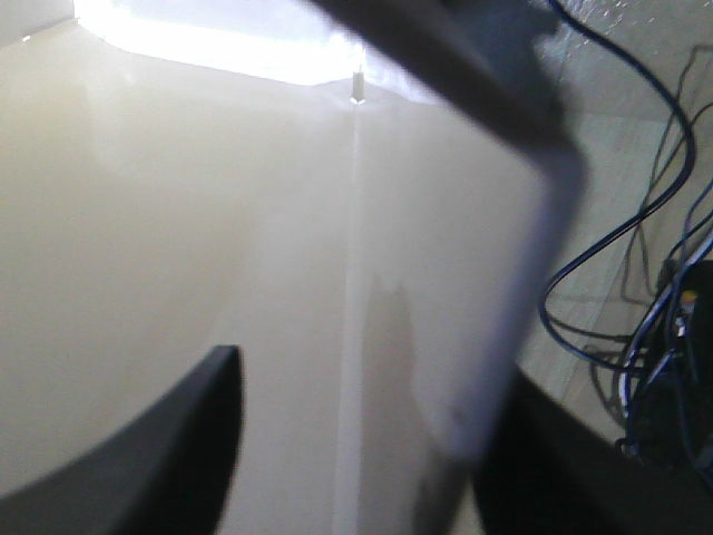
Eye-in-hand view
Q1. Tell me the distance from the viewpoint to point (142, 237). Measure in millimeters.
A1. 315

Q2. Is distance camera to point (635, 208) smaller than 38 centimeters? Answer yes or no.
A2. no

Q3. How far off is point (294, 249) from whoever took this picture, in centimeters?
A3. 33.8

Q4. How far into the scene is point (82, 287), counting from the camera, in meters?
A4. 0.274

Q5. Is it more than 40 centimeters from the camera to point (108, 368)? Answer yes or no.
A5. no

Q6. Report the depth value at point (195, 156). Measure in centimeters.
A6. 40.0

